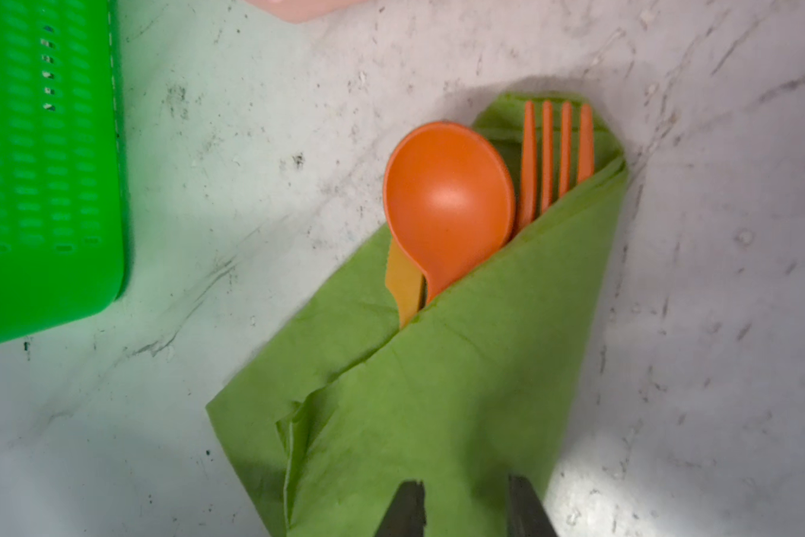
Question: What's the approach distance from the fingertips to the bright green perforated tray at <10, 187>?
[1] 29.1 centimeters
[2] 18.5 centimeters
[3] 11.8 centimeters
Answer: [3]

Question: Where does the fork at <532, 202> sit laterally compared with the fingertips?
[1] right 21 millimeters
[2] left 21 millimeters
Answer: [1]

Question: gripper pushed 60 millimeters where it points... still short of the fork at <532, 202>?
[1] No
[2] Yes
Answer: [1]

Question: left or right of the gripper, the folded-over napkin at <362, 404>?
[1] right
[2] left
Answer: [2]

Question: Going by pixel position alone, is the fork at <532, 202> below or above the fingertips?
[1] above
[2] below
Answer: [1]

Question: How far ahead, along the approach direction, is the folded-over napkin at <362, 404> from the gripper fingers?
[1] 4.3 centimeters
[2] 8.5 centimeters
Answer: [1]

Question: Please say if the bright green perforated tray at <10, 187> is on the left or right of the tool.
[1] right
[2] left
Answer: [2]

